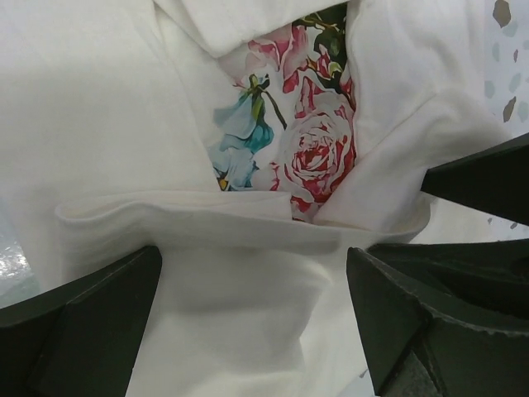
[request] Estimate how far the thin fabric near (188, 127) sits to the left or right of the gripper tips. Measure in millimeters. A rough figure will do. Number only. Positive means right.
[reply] -28
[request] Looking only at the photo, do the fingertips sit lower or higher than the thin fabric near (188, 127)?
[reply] lower
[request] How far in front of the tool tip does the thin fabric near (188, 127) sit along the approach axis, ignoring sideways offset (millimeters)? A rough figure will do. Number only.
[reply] 39
